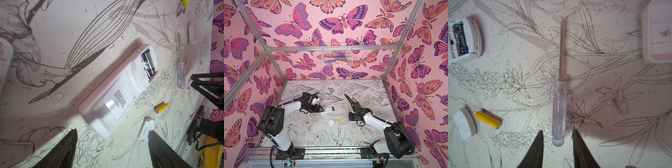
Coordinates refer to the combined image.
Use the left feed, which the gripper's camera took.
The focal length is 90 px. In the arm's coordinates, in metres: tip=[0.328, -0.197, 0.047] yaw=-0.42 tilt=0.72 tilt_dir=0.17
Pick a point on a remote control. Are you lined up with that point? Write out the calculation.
Remote control: at (118, 90)
Spot straight below the gripper: (100, 127)
Error right in the picture ≈ 0.027 m
Error up in the picture ≈ 0.038 m
Picture right, in the arm's axes = (cos(yaw), sin(yaw)) = (cos(-0.42), sin(-0.42)) = (0.913, -0.408)
Picture up, in the arm's axes = (-sin(yaw), cos(yaw)) = (0.408, 0.913)
Move = error right × picture right + error up × picture up = 0.027 × (0.913, -0.408) + 0.038 × (0.408, 0.913) = (0.040, 0.024) m
Goal = tip + move = (0.328, -0.197) + (0.040, 0.024) = (0.368, -0.173) m
Length of the move = √(0.040² + 0.024²) = 0.047 m
Lined up (within 0.02 m)? 0.047 ≥ 0.02, so no
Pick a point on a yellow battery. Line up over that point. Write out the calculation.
Yellow battery: at (161, 108)
Spot straight below the gripper: (100, 127)
Error right in the picture ≈ 0.161 m
Error up in the picture ≈ -0.015 m (measured in the arm's xy plane; from this camera angle, the point appears above the landing spot)
Picture right, in the arm's axes = (cos(yaw), sin(yaw)) = (cos(-0.42), sin(-0.42)) = (0.913, -0.408)
Picture up, in the arm's axes = (-sin(yaw), cos(yaw)) = (0.408, 0.913)
Move = error right × picture right + error up × picture up = 0.161 × (0.913, -0.408) + (-0.015) × (0.408, 0.913) = (0.141, -0.079) m
Goal = tip + move = (0.328, -0.197) + (0.141, -0.079) = (0.469, -0.276) m
Length of the move = √(0.141² + (-0.079)²) = 0.162 m
Lined up already (within 0.02 m)? 0.162 ≥ 0.02, so no
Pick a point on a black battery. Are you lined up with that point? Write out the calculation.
Black battery: at (147, 62)
Spot straight below the gripper: (100, 127)
Error right in the picture ≈ 0.086 m
Error up in the picture ≈ 0.075 m
Picture right, in the arm's axes = (cos(yaw), sin(yaw)) = (cos(-0.42), sin(-0.42)) = (0.913, -0.408)
Picture up, in the arm's axes = (-sin(yaw), cos(yaw)) = (0.408, 0.913)
Move = error right × picture right + error up × picture up = 0.086 × (0.913, -0.408) + 0.075 × (0.408, 0.913) = (0.109, 0.033) m
Goal = tip + move = (0.328, -0.197) + (0.109, 0.033) = (0.437, -0.164) m
Length of the move = √(0.109² + 0.033²) = 0.114 m
Lined up (within 0.02 m)? 0.114 ≥ 0.02, so no
